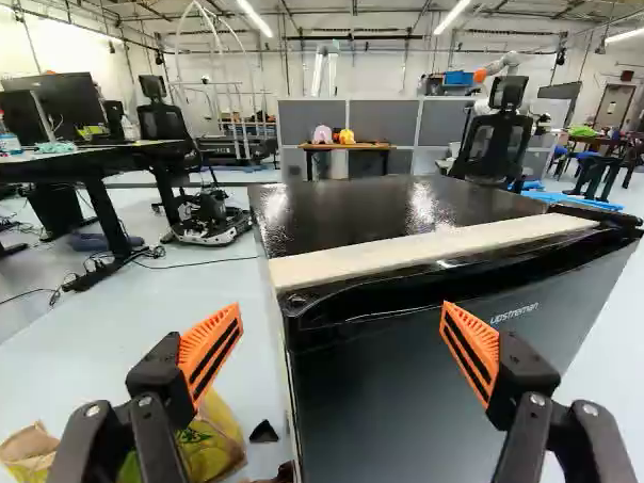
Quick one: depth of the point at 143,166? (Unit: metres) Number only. 1.75
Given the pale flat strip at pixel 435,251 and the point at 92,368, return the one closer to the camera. pale flat strip at pixel 435,251
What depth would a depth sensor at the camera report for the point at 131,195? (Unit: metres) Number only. 3.62
